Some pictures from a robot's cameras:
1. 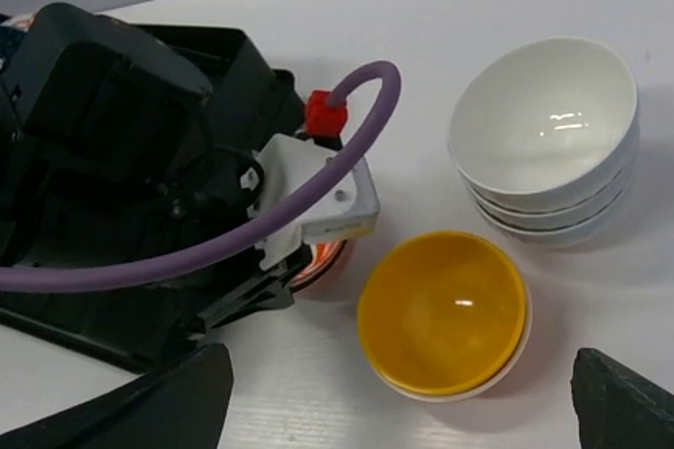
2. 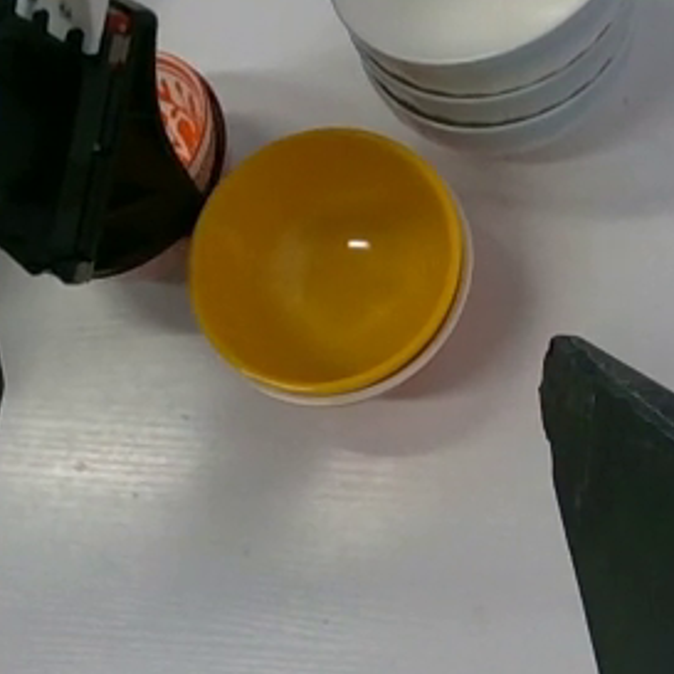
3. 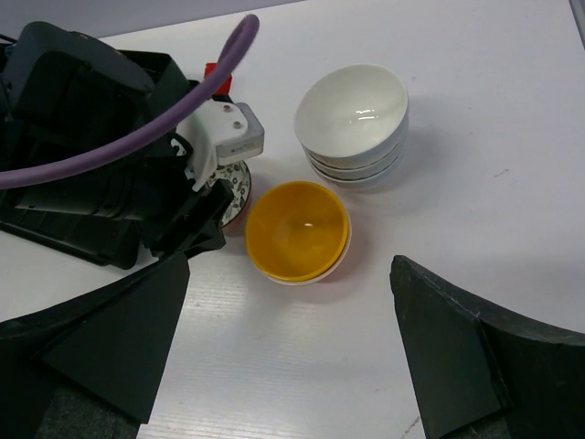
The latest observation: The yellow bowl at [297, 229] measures 111mm across.
